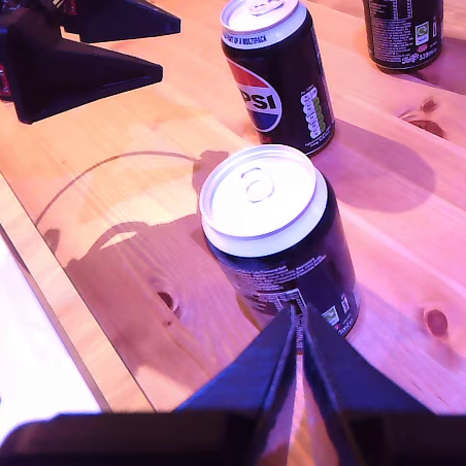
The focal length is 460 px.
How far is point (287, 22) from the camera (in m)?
0.297
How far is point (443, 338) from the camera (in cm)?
26.3
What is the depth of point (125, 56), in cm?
28.3
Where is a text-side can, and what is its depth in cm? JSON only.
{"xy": [275, 234], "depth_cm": 19.4}
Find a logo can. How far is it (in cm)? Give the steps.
Position in the image: (275, 69)
Endpoints: (236, 82), (321, 62)
Size in the image = sqrt((321 - 236)**2 + (82 - 62)**2) = 87 px
True size ~ 6.2 cm
Depth = focal length * true size / size in the image = 460 * 6.2 / 87 = 32.8 cm
